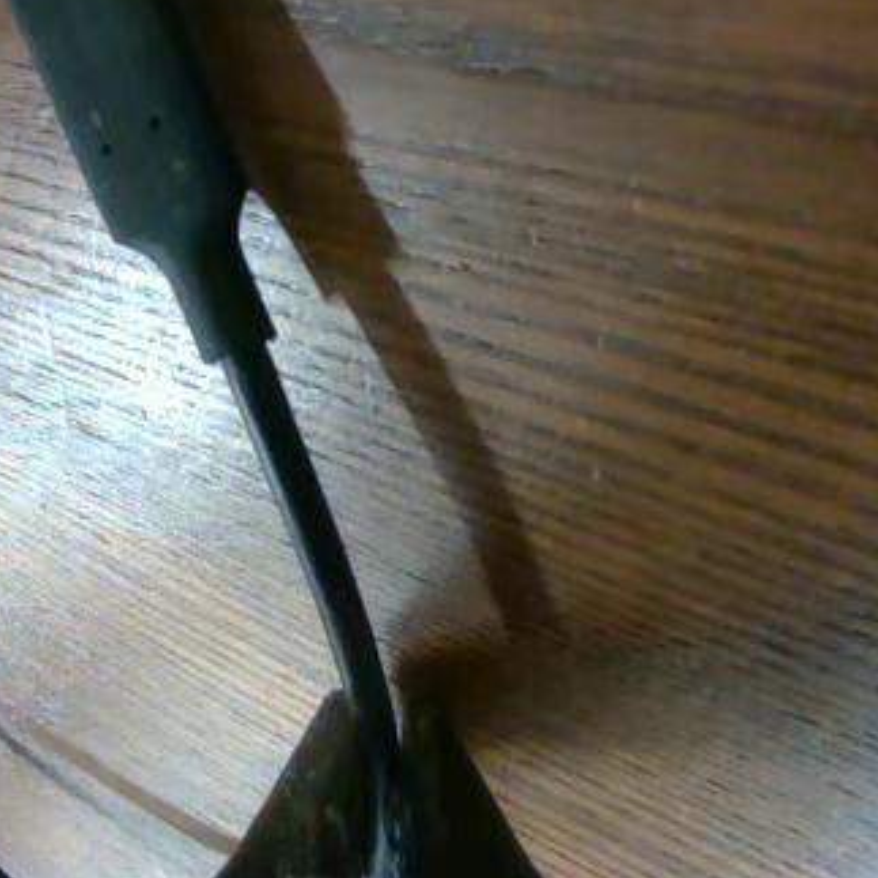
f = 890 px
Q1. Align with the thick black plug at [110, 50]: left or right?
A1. Left, judging by the image.

